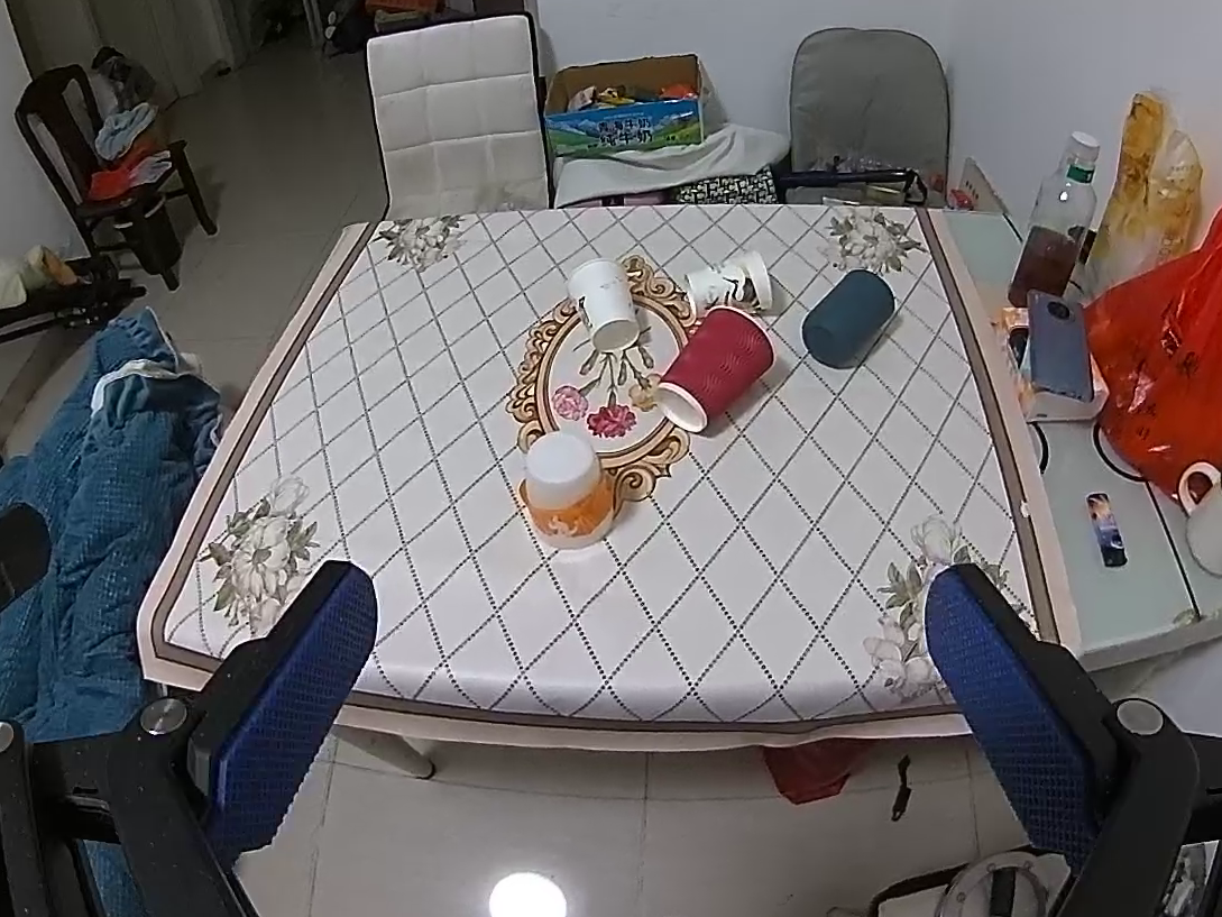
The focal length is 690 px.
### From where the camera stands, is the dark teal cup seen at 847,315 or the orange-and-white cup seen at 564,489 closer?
orange-and-white cup

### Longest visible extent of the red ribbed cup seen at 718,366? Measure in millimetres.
135

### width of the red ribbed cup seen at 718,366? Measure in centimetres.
8.0

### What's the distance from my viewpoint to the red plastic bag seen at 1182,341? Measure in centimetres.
55.9

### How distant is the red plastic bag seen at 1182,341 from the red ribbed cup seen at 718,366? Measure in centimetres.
49.8

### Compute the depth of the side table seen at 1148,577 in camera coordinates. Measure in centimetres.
54.2

